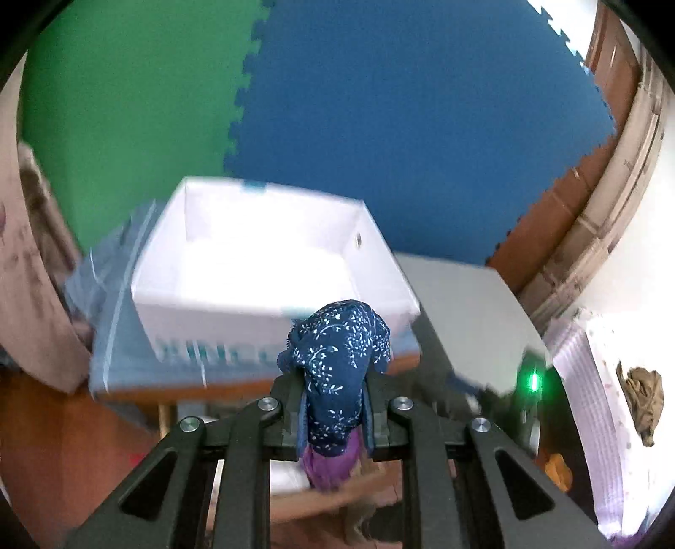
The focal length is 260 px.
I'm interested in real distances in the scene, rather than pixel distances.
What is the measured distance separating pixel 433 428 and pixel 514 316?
0.769 metres

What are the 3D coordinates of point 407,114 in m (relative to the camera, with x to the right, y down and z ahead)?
(0.158, -0.382, 0.469)

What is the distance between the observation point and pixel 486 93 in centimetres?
42.0

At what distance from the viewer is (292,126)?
455mm

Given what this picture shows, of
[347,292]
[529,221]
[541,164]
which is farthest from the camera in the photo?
[529,221]

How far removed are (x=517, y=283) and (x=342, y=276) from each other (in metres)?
1.301

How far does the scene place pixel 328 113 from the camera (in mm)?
447

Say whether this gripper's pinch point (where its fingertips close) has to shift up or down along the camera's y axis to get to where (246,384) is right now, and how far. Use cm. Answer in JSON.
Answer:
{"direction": "down", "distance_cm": 7.7}

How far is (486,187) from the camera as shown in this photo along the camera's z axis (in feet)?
2.163

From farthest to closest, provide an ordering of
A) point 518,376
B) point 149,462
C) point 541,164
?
1. point 541,164
2. point 518,376
3. point 149,462

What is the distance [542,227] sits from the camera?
931 millimetres

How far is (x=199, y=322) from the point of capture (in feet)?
0.686

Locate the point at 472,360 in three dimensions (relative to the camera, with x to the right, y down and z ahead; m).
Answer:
(0.275, 0.149, 0.459)

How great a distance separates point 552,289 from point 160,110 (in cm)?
175.2

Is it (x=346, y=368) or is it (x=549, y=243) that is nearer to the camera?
(x=346, y=368)

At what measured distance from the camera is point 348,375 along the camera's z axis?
3.43 inches

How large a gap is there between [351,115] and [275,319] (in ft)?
1.508

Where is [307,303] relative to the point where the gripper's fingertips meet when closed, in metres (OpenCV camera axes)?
(-0.042, -0.010, 0.253)

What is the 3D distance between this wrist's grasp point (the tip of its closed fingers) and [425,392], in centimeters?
17.0

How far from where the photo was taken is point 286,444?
0.210ft

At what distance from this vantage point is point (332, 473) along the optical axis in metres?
0.347

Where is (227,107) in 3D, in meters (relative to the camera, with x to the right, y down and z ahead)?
(-0.214, -0.354, 0.389)

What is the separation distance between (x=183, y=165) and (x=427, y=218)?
26.35 inches

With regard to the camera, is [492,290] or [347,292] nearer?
[347,292]

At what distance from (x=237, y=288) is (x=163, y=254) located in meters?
0.126

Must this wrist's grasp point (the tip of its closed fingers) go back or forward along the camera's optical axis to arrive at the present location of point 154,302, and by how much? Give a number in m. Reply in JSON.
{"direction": "forward", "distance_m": 0.049}

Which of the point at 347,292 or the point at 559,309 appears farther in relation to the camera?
the point at 559,309
